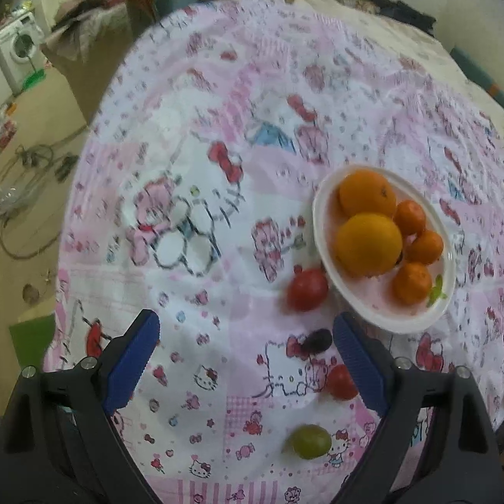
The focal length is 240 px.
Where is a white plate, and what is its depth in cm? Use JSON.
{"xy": [370, 296], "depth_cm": 20.4}
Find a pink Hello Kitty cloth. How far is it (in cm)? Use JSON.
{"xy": [225, 116], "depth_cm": 24.2}
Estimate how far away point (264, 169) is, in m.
0.23
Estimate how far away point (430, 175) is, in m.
0.28
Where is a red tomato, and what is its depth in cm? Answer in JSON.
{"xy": [307, 291], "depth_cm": 18.3}
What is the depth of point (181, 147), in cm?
21.2
